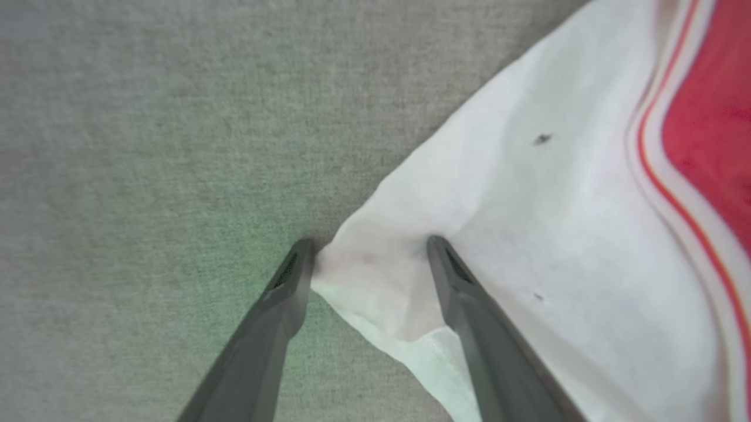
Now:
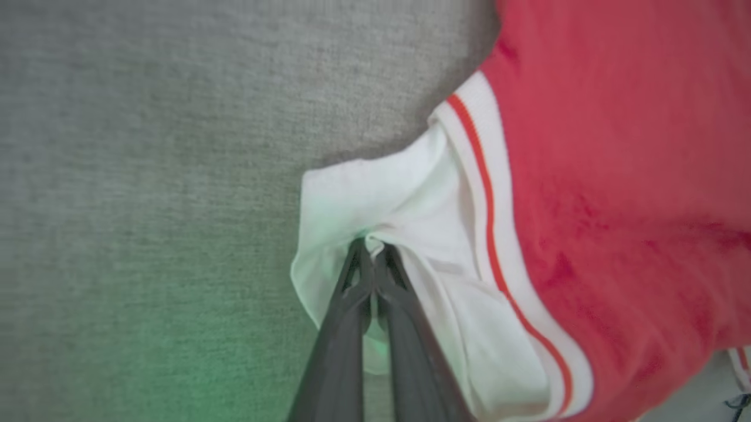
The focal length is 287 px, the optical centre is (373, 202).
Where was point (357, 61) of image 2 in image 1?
[359, 389]
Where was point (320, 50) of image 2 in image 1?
[332, 386]
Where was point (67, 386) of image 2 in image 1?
out of view
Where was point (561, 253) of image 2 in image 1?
out of view
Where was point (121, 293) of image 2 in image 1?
out of view
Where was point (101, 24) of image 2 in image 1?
[196, 386]
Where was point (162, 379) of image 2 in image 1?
out of view
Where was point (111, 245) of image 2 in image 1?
out of view
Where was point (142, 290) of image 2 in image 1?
out of view
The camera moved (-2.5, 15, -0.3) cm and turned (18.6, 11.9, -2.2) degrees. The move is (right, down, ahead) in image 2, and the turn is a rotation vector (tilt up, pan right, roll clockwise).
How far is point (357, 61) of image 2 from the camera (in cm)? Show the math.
Match in image 1: (359, 389)
Lens distortion: small
Corrected for the turn = (359, 389) rotated by (-18.6, -11.9, 2.2) degrees = (268, 577)
Shift in y = 577 - 61 = 516 px
Pixels from centre = 577 - 202 = 375 px
Depth = (focal length * move down - pixels from centre * move ahead) / shift = (287 * 15 - 375 * (-0.3)) / 516 = (4305 - (-112.5)) / 516 = 4417.5 / 516 = 8.6 cm
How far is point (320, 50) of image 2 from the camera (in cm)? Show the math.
Match in image 1: (332, 386)
Lens distortion: small
Corrected for the turn = (332, 386) rotated by (-18.6, -11.9, 2.2) degrees = (228, 579)
Shift in y = 579 - 50 = 529 px
Pixels from centre = 579 - 202 = 377 px
Depth = (focal length * move down - pixels from centre * move ahead) / shift = (287 * 15 - 377 * (-0.3)) / 529 = (4305 - (-113.1)) / 529 = 4418.1 / 529 = 8.4 cm
